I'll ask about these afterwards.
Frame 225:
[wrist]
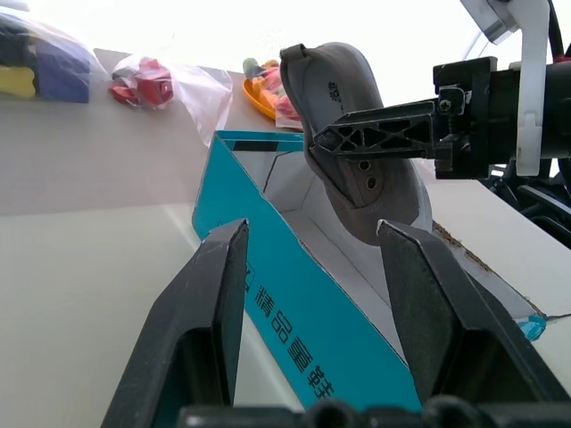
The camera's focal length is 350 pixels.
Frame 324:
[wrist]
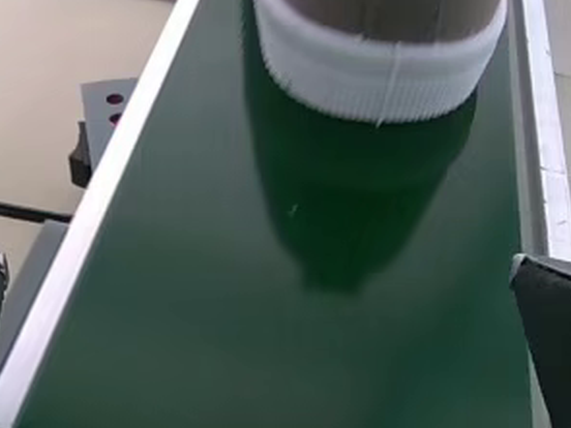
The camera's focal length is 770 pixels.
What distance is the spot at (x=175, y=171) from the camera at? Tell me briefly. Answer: The camera is 16.2 centimetres from the spot at (x=175, y=171).
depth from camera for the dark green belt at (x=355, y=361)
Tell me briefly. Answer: Somewhere near 12.9 centimetres.
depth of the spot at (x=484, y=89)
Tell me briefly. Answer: About 18.4 centimetres.
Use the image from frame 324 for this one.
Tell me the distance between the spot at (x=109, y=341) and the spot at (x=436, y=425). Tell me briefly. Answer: That's roughly 5.5 centimetres.
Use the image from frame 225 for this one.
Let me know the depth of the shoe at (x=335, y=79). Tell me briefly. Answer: It's roughly 21.3 centimetres from the lens.
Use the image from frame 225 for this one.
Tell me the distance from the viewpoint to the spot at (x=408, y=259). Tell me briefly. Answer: Looks like 7.9 centimetres.
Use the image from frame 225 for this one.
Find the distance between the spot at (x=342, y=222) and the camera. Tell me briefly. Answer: It's roughly 25.7 centimetres from the lens.
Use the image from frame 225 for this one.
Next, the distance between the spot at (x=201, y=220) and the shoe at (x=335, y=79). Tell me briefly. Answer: Looks like 15.5 centimetres.
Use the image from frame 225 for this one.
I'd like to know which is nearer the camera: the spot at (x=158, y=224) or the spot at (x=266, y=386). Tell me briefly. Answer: Going with the spot at (x=266, y=386).
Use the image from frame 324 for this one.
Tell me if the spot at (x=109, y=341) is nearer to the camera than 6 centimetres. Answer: No
